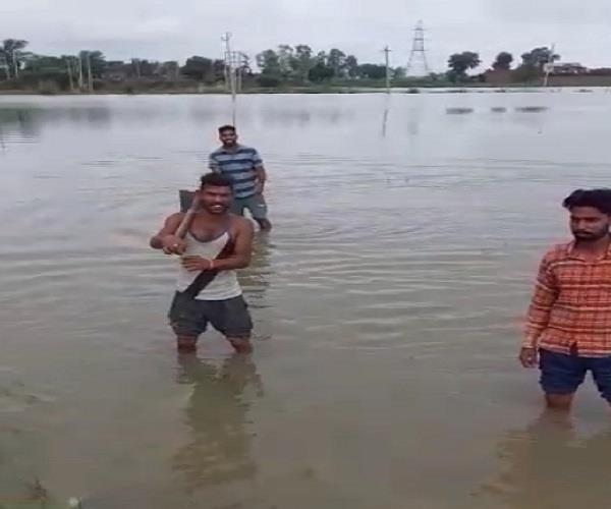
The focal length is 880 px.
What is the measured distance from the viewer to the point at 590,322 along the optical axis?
4.81 metres

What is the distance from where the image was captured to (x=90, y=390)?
5.95m

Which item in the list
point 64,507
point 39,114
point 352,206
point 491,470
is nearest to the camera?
point 64,507

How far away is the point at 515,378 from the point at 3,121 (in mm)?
39259

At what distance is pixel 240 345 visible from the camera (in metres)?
6.45

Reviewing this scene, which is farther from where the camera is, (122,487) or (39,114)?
(39,114)

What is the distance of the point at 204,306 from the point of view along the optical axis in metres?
6.07

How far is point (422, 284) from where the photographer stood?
28.6ft

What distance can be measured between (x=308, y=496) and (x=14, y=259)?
6.63 metres

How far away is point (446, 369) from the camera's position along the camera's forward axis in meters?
6.34

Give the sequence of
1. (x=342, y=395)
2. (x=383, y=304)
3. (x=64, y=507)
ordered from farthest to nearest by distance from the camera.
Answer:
(x=383, y=304) > (x=342, y=395) > (x=64, y=507)

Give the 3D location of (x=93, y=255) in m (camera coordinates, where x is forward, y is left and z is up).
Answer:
(10.29, 2.49, -0.01)

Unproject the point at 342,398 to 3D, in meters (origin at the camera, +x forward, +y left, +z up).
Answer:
(5.77, -0.24, -0.95)

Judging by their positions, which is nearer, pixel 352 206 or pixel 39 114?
pixel 352 206

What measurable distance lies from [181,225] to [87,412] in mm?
1344

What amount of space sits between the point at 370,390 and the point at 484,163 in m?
14.7

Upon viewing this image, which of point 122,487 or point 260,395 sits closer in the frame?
point 122,487

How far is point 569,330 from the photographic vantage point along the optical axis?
487cm

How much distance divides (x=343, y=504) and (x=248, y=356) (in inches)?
89.7

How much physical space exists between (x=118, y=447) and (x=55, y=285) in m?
4.20

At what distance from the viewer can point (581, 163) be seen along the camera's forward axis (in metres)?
19.8

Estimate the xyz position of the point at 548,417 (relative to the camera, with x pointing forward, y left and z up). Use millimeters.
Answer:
(5387, -1489, -1002)

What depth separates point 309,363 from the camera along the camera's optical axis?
645 centimetres
